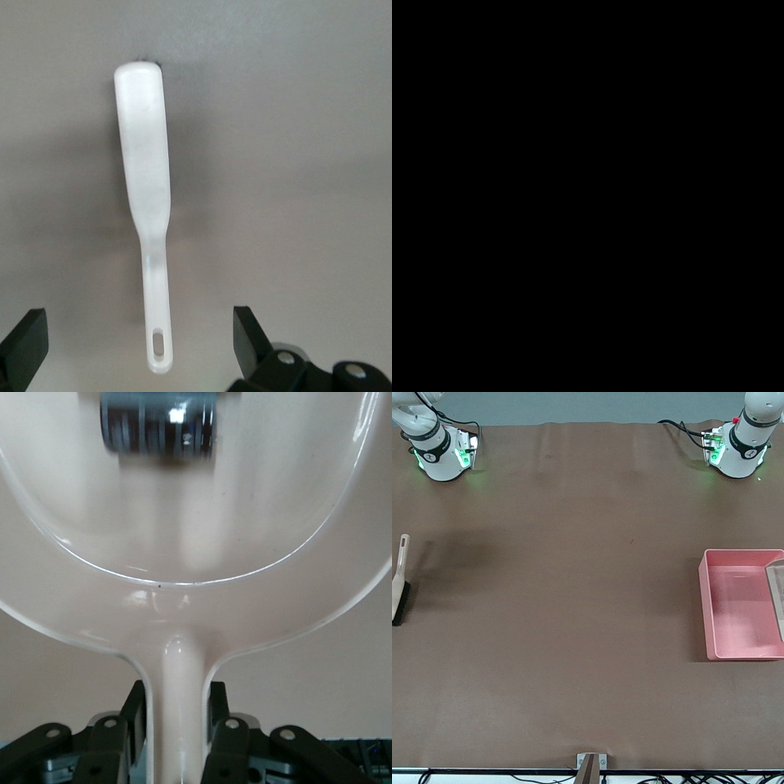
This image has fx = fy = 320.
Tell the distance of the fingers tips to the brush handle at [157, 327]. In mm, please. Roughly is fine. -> 145 mm
